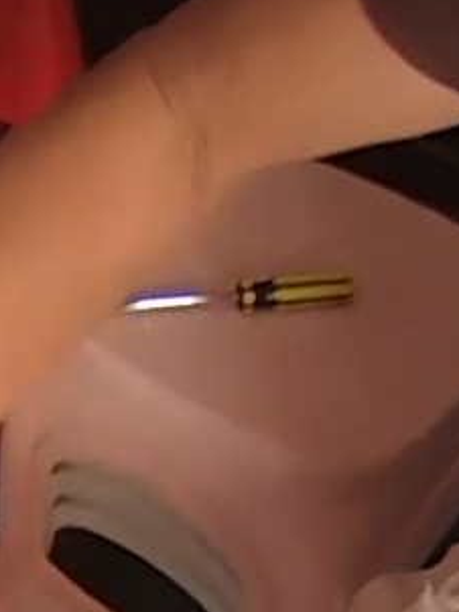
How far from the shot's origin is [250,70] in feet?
1.180

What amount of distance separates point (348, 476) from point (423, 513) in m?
0.099

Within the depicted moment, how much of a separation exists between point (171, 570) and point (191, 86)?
0.403 metres

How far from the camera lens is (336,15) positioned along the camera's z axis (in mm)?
331

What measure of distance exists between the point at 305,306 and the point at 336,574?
168 millimetres

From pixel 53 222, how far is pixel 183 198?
0.047 metres

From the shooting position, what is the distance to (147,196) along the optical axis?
0.370m

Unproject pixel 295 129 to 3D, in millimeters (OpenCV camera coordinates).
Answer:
(21, -56, 370)

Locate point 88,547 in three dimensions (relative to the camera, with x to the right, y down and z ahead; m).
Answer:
(-0.093, 0.158, 0.734)

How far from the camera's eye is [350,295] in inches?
27.57

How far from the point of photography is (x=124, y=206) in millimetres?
366

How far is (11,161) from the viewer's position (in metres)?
0.360

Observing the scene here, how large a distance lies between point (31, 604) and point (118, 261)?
0.502 m

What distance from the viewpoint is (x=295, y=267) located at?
0.707m

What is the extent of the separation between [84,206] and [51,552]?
45.8cm

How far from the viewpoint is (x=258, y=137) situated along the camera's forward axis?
375 mm

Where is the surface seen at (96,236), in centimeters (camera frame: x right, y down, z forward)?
(-4.2, -2.2, 36.2)

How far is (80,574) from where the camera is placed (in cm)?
75.2
